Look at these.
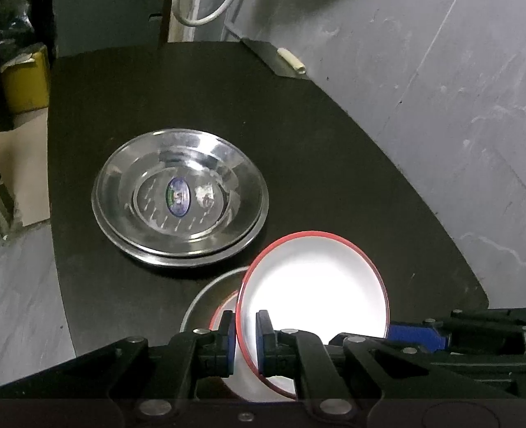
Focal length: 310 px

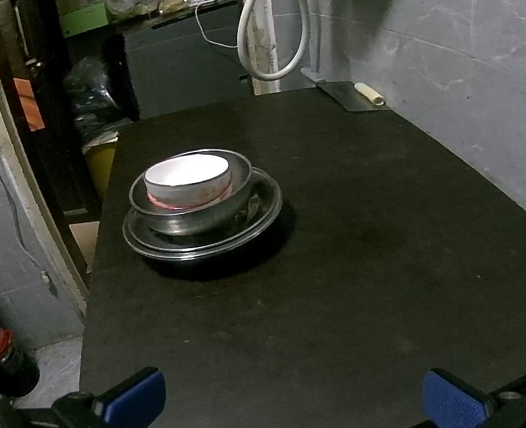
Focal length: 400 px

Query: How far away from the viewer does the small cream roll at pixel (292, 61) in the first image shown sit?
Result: Close to 59.7 cm.
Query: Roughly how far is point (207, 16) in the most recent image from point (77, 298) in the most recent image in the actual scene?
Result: The distance is about 104.9 cm.
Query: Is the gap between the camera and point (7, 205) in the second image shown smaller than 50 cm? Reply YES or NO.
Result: NO
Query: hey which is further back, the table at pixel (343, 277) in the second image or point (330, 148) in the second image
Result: Point (330, 148) in the second image is the farther one.
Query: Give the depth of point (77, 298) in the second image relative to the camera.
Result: The depth is 125.0 cm.
